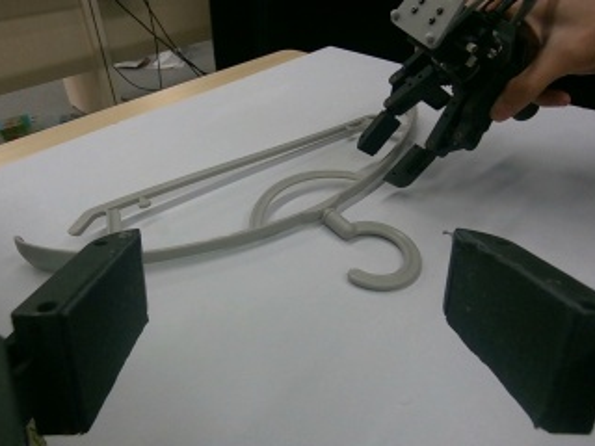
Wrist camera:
Question: How far from the spot at pixel (456, 30) is the spot at pixel (553, 91), in centimetres? Return JSON.
Answer: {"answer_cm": 11.8}

Question: Camera-to-spot at pixel (486, 38) range, in centimetres? Return JSON.
Answer: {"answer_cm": 28.9}

Question: What is the depth value of the spot at pixel (456, 30), in centimetres? Return JSON.
Answer: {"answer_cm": 28.7}

Question: Check the photo: how much farther is the spot at pixel (166, 246) than the spot at pixel (413, 400), in centimetres? Return JSON.
Answer: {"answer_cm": 8.1}

Question: What's the depth to the spot at pixel (181, 67), in centimetres? Return JSON.
Answer: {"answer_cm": 214.4}

Question: depth of the spot at pixel (553, 91)
(Unit: centimetres) Return JSON.
Answer: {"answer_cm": 34.6}

